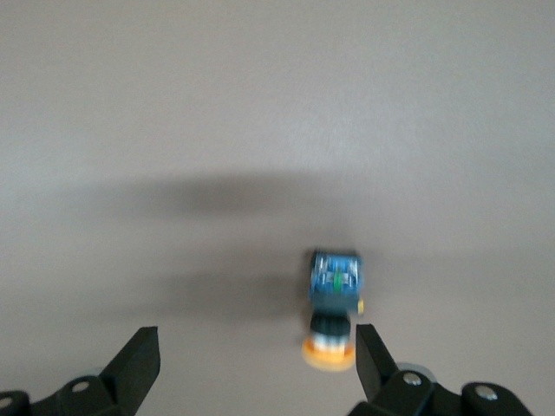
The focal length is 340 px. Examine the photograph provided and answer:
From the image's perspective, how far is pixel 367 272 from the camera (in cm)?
25.6

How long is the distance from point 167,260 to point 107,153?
93 mm

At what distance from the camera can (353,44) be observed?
236 mm

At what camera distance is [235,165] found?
24.9 centimetres

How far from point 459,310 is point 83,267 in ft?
0.968

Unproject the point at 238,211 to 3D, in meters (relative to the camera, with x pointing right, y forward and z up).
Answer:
(-0.031, 0.253, -0.002)

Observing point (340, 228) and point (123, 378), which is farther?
point (340, 228)

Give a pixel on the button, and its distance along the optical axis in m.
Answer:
(329,354), 0.231 m

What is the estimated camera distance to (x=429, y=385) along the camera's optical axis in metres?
0.101

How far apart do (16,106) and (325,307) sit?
27.2cm

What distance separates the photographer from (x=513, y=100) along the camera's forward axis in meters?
0.237

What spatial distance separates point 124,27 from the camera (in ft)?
0.787

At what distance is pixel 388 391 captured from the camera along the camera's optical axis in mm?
99

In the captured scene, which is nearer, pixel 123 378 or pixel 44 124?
pixel 123 378

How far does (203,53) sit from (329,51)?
0.091m

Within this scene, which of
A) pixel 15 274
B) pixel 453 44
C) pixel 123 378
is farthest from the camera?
pixel 15 274

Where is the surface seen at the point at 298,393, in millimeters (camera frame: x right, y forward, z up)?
(15, 269, -149)

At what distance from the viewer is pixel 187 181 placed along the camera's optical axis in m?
0.252
